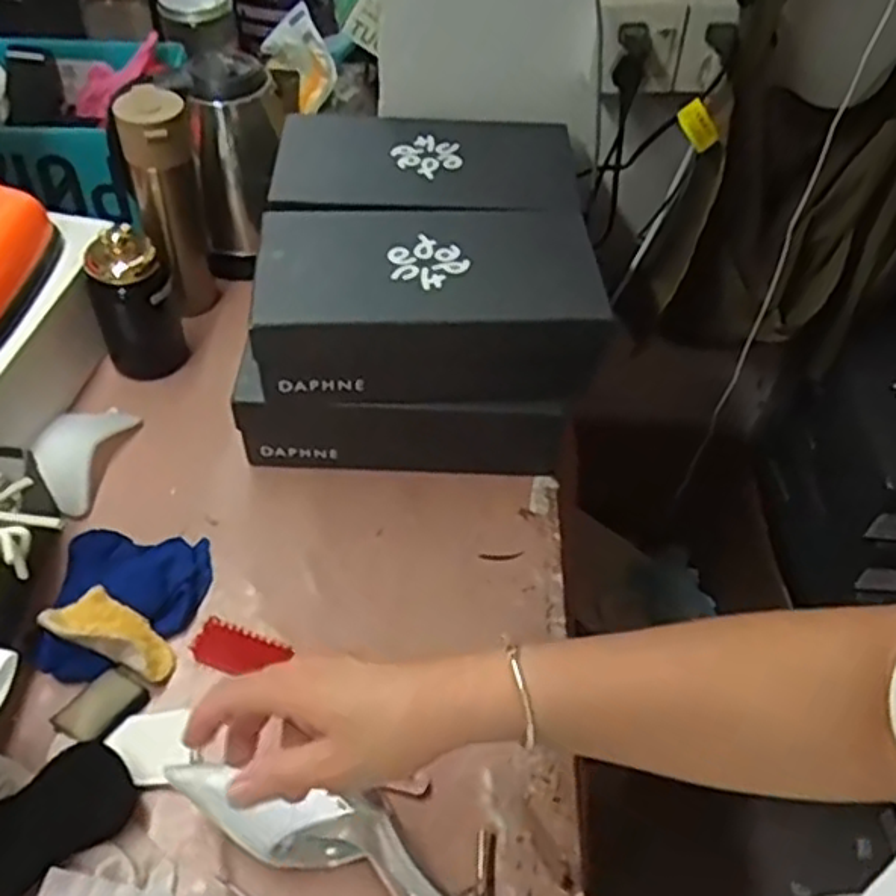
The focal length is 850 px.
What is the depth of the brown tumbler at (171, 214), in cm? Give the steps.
Edge pixels: (141, 84), (204, 312)
Real size ≈ 24.5 cm
Size in the image = √((204 − 141)² + (312 − 84)²) = 237 px
Depth = focal length × real size ÷ size in the image = 850 × 24.5 ÷ 237 = 87.9 cm
